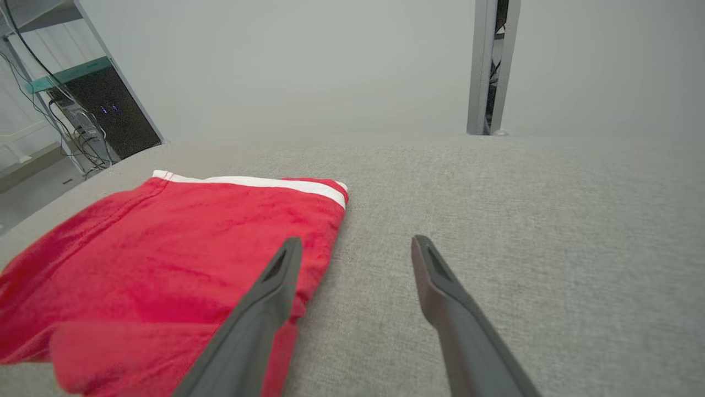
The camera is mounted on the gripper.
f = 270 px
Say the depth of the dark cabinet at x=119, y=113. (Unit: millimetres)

1442 mm.

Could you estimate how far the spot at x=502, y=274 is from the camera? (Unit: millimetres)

155 mm.

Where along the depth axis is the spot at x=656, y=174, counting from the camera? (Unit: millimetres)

202 mm.

